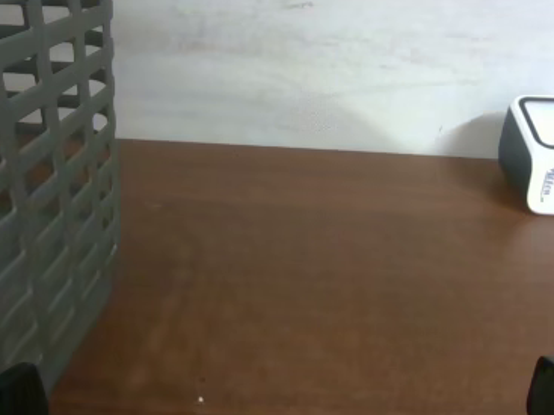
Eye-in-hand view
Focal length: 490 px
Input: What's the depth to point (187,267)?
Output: 41.2 cm
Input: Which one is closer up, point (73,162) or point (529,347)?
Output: point (73,162)
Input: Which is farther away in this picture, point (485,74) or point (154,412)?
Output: point (485,74)
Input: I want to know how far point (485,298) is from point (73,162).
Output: 31.5 cm
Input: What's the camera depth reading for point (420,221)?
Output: 48.3 cm
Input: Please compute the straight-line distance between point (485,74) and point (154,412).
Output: 50.4 cm
